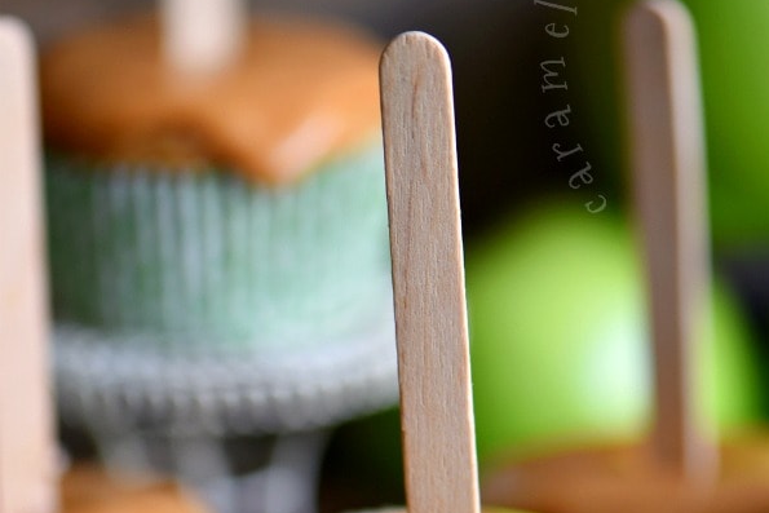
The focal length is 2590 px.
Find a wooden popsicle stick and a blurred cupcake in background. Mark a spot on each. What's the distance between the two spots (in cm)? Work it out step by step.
Wooden popsicle stick: at (431, 304), depth ≈ 36.3 cm
Blurred cupcake in background: at (216, 186), depth ≈ 54.1 cm
Offset in the image plane ≈ 6.0 cm
Depth offset = 54.1 - 36.3 = 17.8 cm
Total distance = sqrt(offset in the image plane^2 + depth offset^2) = sqrt(6.0^2 + 17.8^2) = 18.8 cm
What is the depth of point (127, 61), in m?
0.555
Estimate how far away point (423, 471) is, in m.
0.369
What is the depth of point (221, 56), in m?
0.564
